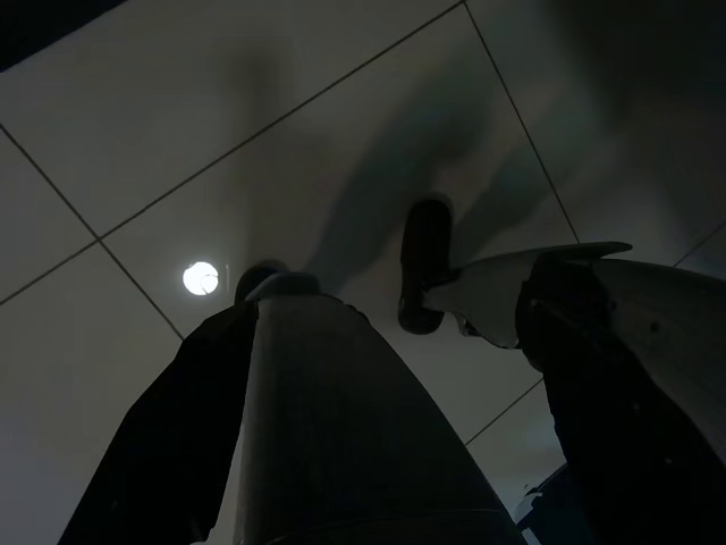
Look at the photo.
Query: The point at [506, 59] and the tiled floor at pixel [170, 147]: which one is nearer to the camera?
Result: The tiled floor at pixel [170, 147]
Query: how far between the point at [183, 98] and the tiled floor at pixel [170, 147]
Result: Approximately 54 millimetres
Query: How far do you reckon the point at [42, 476] is from the point at [179, 298]?
Result: Approximately 257 millimetres
Query: Please report how much more distance separates the camera from the point at [506, 161] than from the point at [90, 410].
Result: Approximately 86 millimetres
Query: Find which of the point at [566, 223] and the point at [179, 298] lies farther from the camera.
Result: The point at [566, 223]
Query: What is the Euclidean distance between the point at [566, 223] and the point at [506, 161]?
Result: Approximately 141 millimetres
Query: What's the depth of the point at [42, 476] in this frame?
Result: Approximately 530 millimetres
